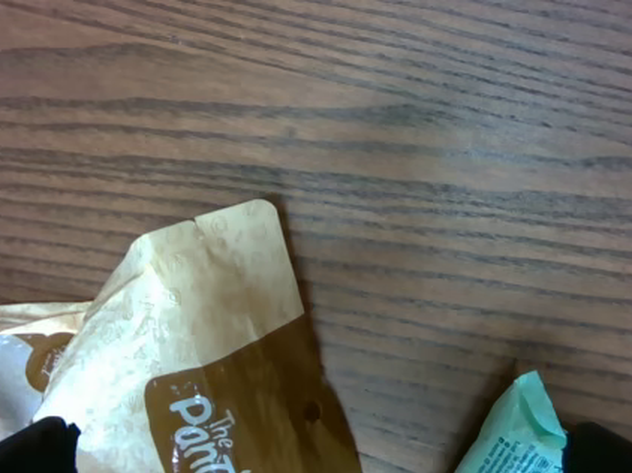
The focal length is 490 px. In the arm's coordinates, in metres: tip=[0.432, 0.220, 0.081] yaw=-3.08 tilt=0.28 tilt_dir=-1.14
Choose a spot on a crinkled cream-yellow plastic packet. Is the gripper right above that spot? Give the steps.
Crinkled cream-yellow plastic packet: pixel (192, 391)
Where the gripper would land: (358, 323)
Offset right in the picture ≈ -0.050 m
Offset up in the picture ≈ -0.014 m
Picture right, in the arm's axes = (cos(yaw), sin(yaw)) = (cos(-3.08), sin(-3.08)) = (-0.998, -0.062)
Picture up, in the arm's axes = (-sin(yaw), cos(yaw)) = (0.062, -0.998)
Move = offset right · picture right + offset up · picture up = -0.050 · (-0.998, -0.062) + (-0.014) · (0.062, -0.998) = (0.049, 0.017) m
New position = tip + move = (0.432, 0.220) + (0.049, 0.017) = (0.481, 0.237) m
Length of the move = √(0.049² + 0.017²) = 0.052 m
Lined up (within 0.02 m)? 0.052 ≥ 0.02, so no
